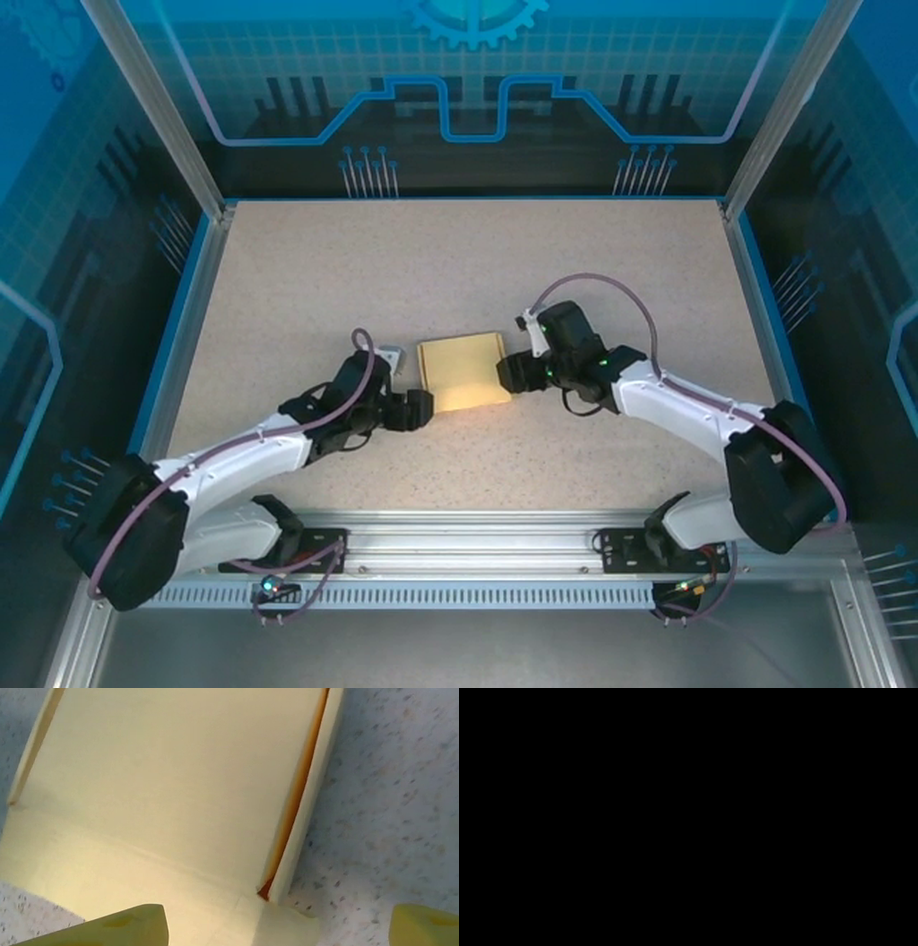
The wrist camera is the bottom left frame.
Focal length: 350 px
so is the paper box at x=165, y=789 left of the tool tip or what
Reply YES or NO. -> YES
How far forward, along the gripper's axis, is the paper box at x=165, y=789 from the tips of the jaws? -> Depth-wise, along the approach, the paper box at x=165, y=789 lies in front of the fingers by 7.8 centimetres.
